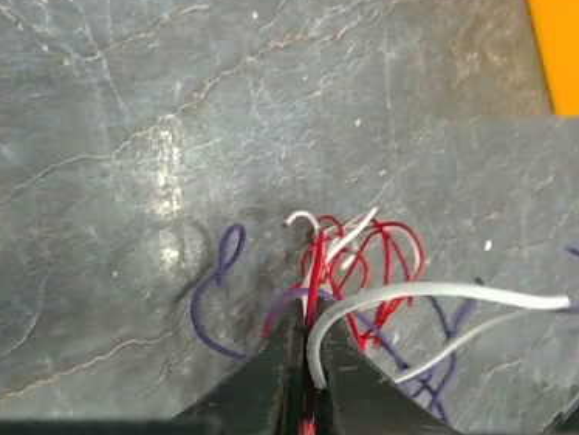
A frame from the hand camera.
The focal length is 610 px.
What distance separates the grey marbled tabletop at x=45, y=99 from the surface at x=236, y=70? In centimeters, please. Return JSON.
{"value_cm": 6.2}

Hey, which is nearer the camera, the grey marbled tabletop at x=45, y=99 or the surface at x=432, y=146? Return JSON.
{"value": "grey marbled tabletop at x=45, y=99"}

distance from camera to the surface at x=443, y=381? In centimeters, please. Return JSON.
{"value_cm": 30.1}

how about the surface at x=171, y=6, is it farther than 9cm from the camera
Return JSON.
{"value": true}

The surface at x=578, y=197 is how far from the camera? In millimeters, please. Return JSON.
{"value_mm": 445}

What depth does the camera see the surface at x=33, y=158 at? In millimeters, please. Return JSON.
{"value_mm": 145}

